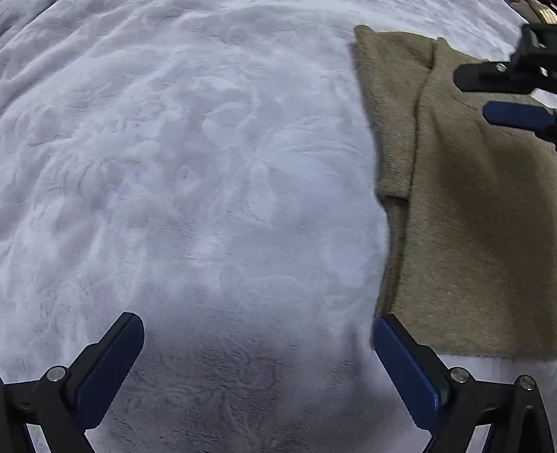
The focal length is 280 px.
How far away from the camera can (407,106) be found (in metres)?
0.190

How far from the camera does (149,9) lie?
8.94 inches

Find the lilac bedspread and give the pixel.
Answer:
(165, 162)

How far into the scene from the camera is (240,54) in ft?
0.712

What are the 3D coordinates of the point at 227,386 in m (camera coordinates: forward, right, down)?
(0.138, -0.027, 0.091)

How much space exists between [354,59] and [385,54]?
30mm

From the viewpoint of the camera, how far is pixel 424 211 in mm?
158

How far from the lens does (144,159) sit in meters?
0.182

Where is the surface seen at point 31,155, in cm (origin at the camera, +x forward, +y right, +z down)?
(17.6, -22.9, -6.9)

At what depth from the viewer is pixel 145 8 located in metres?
0.228

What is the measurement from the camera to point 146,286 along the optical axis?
0.508ft

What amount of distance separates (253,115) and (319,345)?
16.5 cm

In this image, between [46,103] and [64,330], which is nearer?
[64,330]

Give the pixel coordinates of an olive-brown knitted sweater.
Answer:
(493, 216)

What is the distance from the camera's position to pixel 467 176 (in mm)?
170

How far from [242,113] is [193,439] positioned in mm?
226

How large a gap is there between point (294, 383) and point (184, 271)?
0.093 m

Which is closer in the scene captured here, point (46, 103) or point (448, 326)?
point (448, 326)

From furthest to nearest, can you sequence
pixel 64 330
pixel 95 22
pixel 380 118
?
pixel 95 22, pixel 380 118, pixel 64 330
